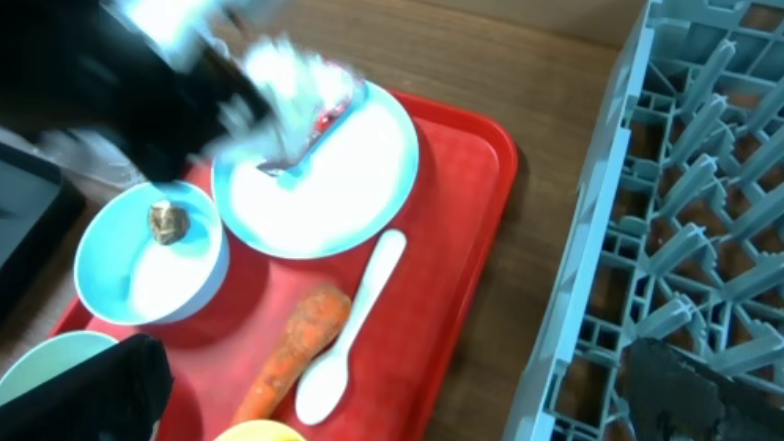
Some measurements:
Which answer, left or right, is the mistaken side of the gripper where the carrot sits in the camera view?

Right

Sorting the image centre and the red tray at pixel column 218, row 345 by x ascending, which comes first, the centre or the object?

The object

Which way, left or right, should you tell someone standing in front of the camera and facing it to turn so the red tray at pixel column 218, row 345 is straight ahead?

Right

